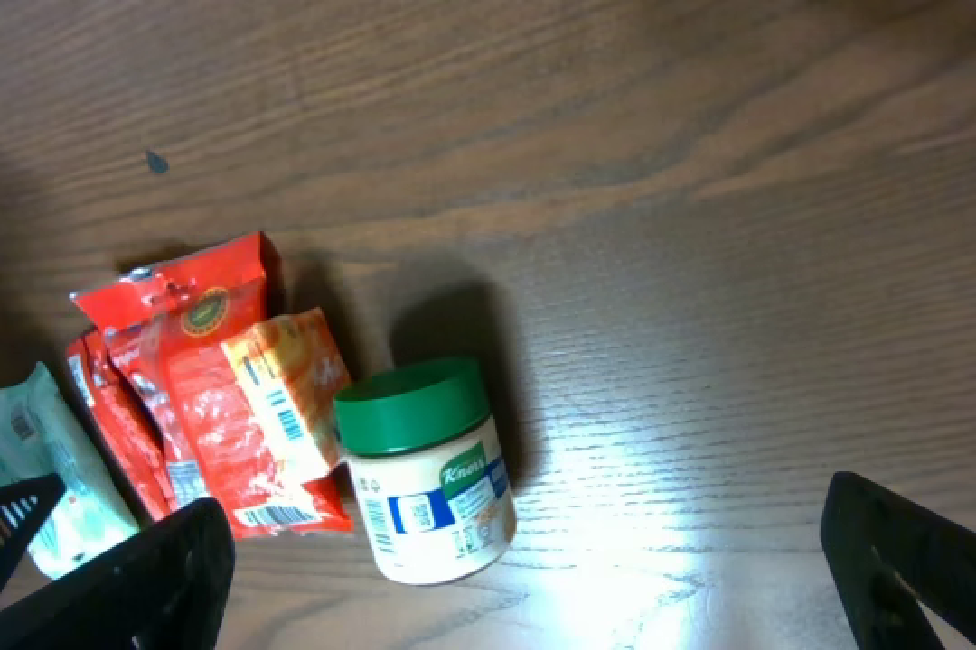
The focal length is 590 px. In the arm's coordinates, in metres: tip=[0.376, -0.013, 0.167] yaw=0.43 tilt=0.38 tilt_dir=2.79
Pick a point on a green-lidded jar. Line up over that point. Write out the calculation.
Green-lidded jar: at (414, 414)
Where the gripper would land: (621, 337)
Offset right in the picture ≈ -0.073 m
Offset up in the picture ≈ -0.024 m
Picture right, in the arm's axes = (cos(yaw), sin(yaw)) = (cos(0.43), sin(0.43)) = (0.909, 0.417)
Picture up, in the arm's axes = (-sin(yaw), cos(yaw)) = (-0.417, 0.909)
Move = offset right * picture right + offset up * picture up = -0.073 * (0.909, 0.417) + (-0.024) * (-0.417, 0.909) = (-0.056, -0.052) m
New position = tip + move = (0.376, -0.013) + (-0.056, -0.052) = (0.320, -0.065) m
Length of the move = sqrt((-0.056)^2 + (-0.052)^2) = 0.076 m
Lined up to begin with (within 0.02 m)? 0.076 >= 0.02, so no
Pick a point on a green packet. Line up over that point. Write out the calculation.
Green packet: at (29, 443)
Where the gripper would land: (621, 337)
Offset right in the picture ≈ -0.353 m
Offset up in the picture ≈ -0.082 m
Picture right, in the arm's axes = (cos(yaw), sin(yaw)) = (cos(0.43), sin(0.43)) = (0.909, 0.417)
Picture up, in the arm's axes = (-sin(yaw), cos(yaw)) = (-0.417, 0.909)
Move = offset right * picture right + offset up * picture up = -0.353 * (0.909, 0.417) + (-0.082) * (-0.417, 0.909) = (-0.287, -0.222) m
New position = tip + move = (0.376, -0.013) + (-0.287, -0.222) = (0.089, -0.235) m
Length of the move = sqrt((-0.287)^2 + (-0.222)^2) = 0.363 m
Lined up to begin with (within 0.02 m)? 0.363 >= 0.02, so no
